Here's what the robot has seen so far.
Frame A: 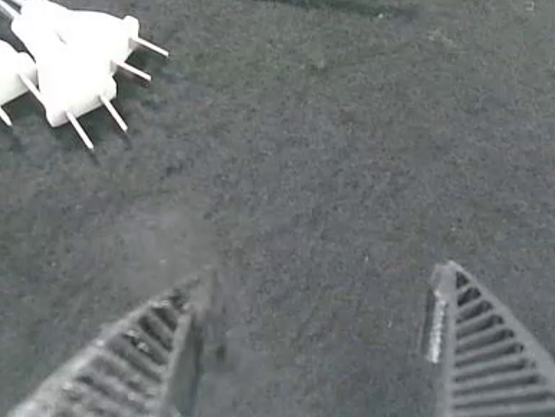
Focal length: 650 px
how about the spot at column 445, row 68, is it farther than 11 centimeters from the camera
yes
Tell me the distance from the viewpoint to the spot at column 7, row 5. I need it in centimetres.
22.4
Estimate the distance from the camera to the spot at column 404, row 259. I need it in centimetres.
21.2
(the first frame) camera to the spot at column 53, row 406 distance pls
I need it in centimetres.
9.5
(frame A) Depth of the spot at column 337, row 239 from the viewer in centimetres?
21.3
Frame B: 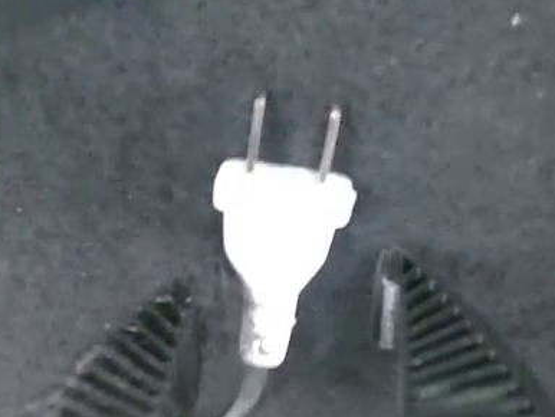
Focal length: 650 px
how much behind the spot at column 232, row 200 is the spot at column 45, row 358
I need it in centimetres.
3.9
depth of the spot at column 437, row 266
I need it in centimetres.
12.8
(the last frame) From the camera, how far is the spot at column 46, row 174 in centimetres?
12.7
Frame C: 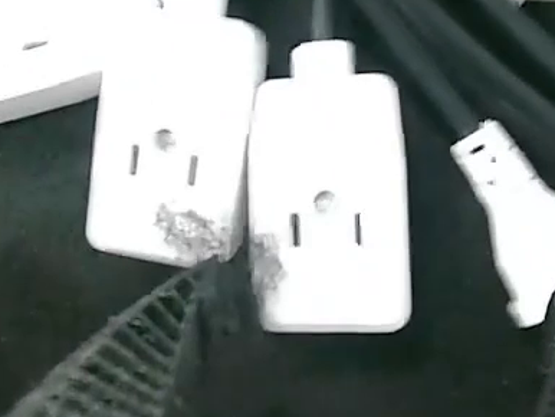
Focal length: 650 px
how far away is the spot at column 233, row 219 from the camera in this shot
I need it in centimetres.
12.6
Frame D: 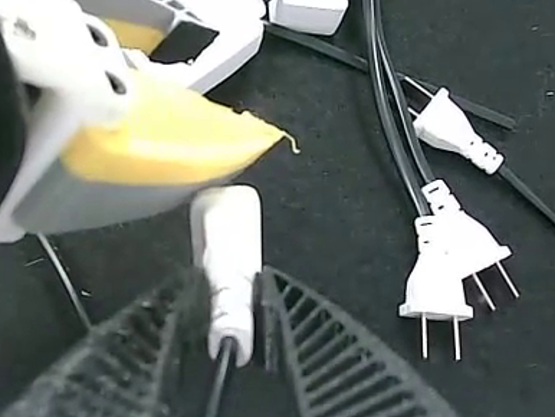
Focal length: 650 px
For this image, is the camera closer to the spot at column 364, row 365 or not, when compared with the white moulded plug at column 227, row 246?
yes
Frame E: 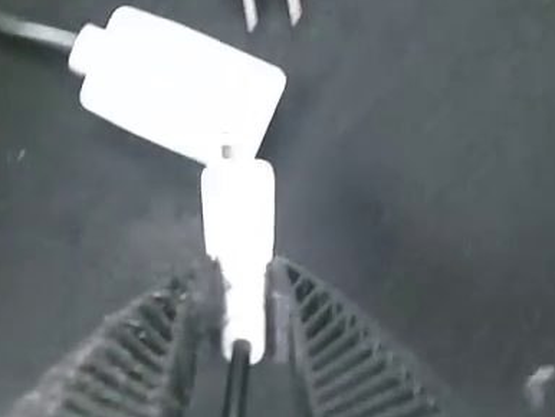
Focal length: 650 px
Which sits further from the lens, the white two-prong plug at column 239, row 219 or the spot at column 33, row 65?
spot at column 33, row 65
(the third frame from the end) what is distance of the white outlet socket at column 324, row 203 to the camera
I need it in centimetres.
12.3
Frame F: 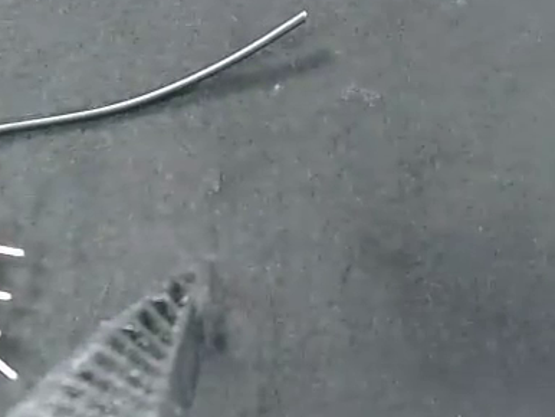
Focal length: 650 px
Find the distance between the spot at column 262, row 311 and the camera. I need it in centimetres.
18.6
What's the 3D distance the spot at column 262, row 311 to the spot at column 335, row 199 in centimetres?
3.9
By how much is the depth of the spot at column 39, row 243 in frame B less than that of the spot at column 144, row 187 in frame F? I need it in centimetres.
6.3
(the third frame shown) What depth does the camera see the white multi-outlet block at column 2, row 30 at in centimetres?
13.2
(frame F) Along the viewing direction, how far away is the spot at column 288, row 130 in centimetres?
20.1
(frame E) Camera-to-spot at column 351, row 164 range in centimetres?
19.8
